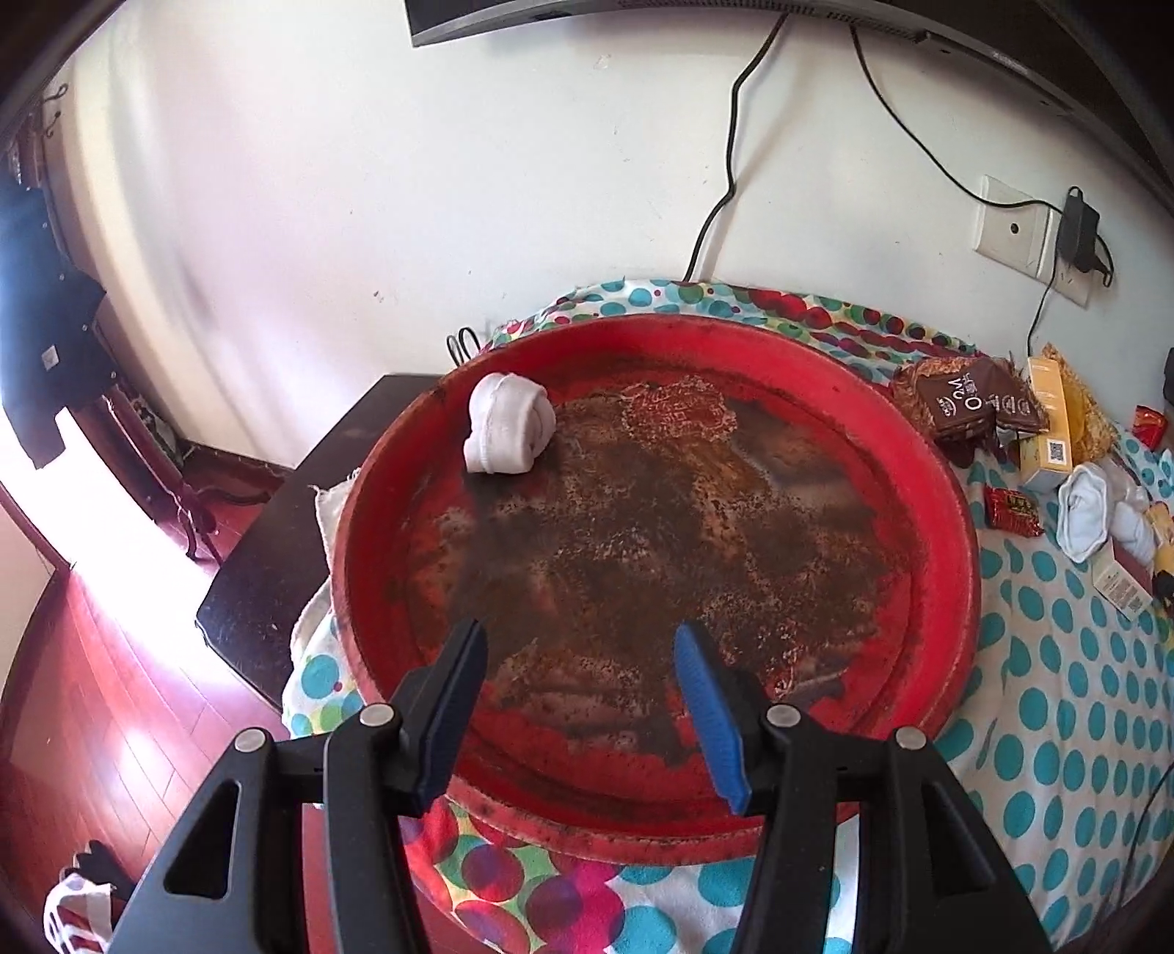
gripper opening for the rolled white sock: 2 in
the rolled white sock vs the dark side table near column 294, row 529 farther: The dark side table
estimated depth of the big red tray: 7 in
